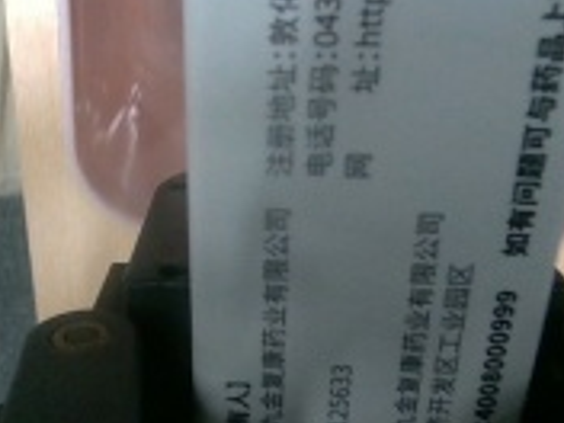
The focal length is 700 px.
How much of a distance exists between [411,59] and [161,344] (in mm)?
43

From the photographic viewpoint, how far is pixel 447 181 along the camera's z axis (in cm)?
6.3

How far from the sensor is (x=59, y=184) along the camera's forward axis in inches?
12.47

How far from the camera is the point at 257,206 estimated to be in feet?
0.210

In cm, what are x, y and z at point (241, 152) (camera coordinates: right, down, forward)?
(-0.4, -0.5, 6.2)

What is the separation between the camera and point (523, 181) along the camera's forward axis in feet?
0.208

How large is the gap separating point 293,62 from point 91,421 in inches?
1.41

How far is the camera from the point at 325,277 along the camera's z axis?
0.067 metres

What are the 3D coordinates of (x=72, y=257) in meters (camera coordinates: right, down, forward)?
(-0.102, 0.023, 0.335)

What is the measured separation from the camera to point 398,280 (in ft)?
0.222

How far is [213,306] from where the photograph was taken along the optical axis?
6.9cm

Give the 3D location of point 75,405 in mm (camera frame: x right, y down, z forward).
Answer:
(-19, 18, 63)

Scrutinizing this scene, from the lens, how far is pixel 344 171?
0.063 metres

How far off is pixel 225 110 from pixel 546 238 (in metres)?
0.032

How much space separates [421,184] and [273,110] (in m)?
0.015

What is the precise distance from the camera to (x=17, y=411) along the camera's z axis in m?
0.062

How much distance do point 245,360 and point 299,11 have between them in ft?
0.116
